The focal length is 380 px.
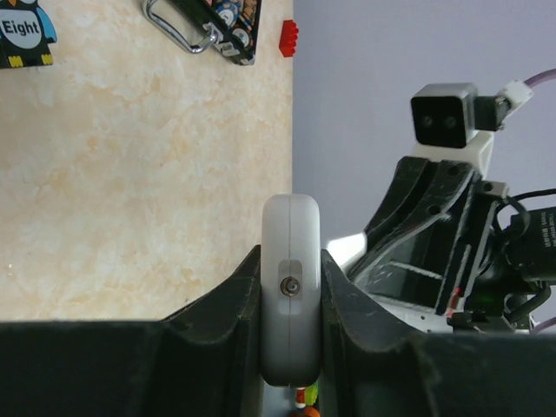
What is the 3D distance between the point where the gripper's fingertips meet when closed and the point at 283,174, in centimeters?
64.9

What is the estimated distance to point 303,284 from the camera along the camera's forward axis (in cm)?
10.2

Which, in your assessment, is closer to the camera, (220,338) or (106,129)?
(220,338)

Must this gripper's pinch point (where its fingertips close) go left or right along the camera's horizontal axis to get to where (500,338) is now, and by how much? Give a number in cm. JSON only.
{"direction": "right", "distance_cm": 1.6}

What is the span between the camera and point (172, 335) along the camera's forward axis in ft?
0.14

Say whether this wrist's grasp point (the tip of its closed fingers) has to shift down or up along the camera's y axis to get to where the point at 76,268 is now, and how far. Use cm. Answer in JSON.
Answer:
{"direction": "down", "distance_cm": 3.6}

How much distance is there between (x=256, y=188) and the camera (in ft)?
2.22

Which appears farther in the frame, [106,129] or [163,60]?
[163,60]

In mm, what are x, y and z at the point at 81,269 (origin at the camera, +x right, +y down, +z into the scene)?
(-182, 57, 351)

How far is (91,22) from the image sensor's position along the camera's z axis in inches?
13.58

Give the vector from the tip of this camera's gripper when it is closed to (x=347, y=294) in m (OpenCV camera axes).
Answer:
(0.014, 0.004, -0.050)

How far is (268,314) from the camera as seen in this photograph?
0.10m

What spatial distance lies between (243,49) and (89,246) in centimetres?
33.6

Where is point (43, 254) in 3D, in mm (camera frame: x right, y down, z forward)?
(-195, 39, 316)

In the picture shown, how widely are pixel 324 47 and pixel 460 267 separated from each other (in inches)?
27.75

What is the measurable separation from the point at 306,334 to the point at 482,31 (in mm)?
807

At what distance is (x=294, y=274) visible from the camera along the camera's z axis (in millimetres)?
102

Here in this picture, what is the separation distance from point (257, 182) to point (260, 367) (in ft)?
1.91

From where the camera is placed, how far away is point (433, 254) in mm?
244

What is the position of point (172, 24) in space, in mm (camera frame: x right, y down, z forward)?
(-124, -216, 443)

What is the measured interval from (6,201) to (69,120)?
8.8 cm

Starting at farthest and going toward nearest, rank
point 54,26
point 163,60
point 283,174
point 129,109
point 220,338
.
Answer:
1. point 283,174
2. point 163,60
3. point 129,109
4. point 54,26
5. point 220,338

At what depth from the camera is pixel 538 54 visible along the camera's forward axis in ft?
2.20

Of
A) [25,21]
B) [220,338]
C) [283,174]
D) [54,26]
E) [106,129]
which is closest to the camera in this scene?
[220,338]

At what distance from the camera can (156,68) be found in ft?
1.40

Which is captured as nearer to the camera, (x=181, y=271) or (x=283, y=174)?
(x=181, y=271)

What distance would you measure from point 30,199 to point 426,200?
0.989 ft
